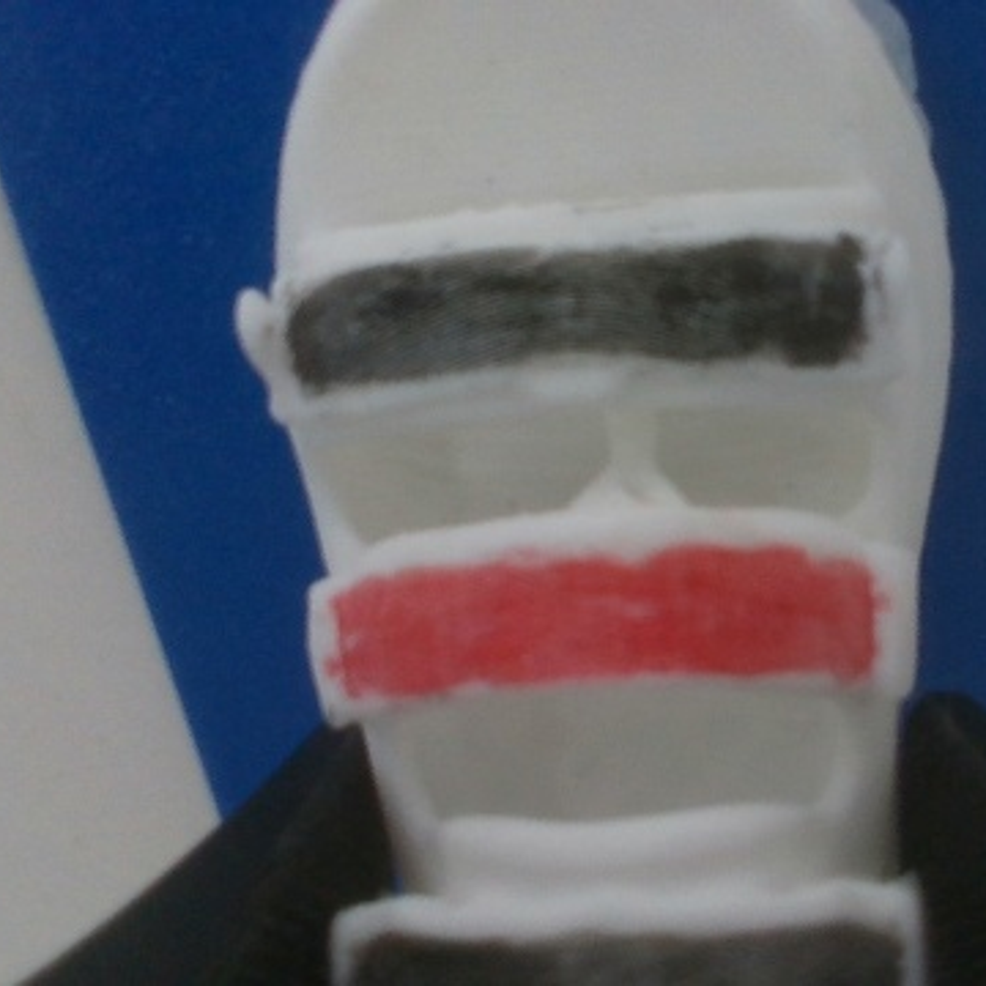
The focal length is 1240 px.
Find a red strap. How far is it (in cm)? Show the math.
Location: (601, 623)
Edge pixels: (336, 631), (883, 605)
Size in the image = sqrt((883 - 336)**2 + (631 - 605)**2) = 548 px
Real size ~ 3.6 cm
Distance = focal length * real size / size in the image = 1240 * 3.6 / 548 = 8.1 cm
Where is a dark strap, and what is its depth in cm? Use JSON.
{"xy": [582, 316], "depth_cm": 7.6}
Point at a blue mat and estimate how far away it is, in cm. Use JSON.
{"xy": [160, 330], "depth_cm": 13.8}
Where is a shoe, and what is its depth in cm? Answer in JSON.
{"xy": [601, 494], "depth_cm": 7.9}
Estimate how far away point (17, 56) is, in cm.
12.4
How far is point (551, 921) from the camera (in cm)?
7.8
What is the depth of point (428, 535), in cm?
8.0
